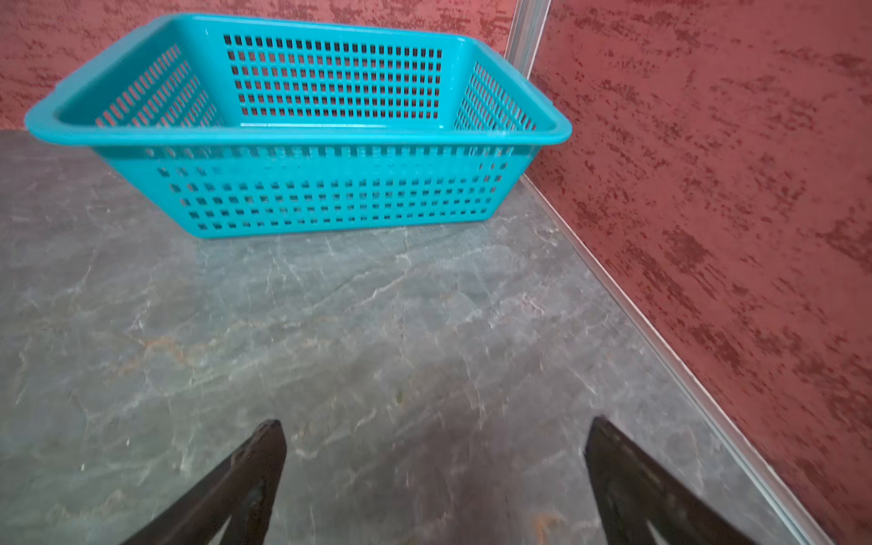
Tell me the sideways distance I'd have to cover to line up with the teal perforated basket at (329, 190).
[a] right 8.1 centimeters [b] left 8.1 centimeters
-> [b] left 8.1 centimeters
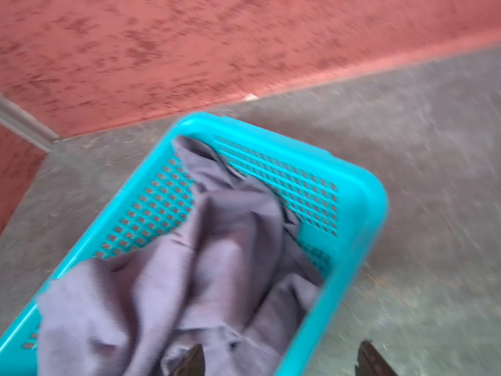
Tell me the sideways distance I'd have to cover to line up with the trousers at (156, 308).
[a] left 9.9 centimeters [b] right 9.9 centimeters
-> [a] left 9.9 centimeters
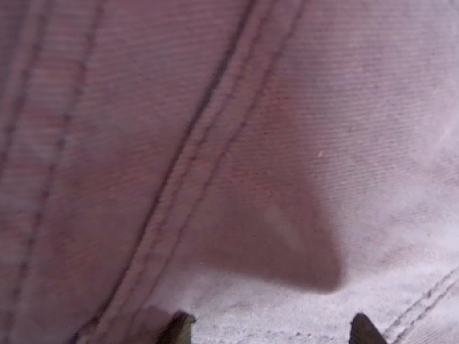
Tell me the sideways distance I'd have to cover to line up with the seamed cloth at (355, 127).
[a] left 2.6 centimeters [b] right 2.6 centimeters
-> [b] right 2.6 centimeters
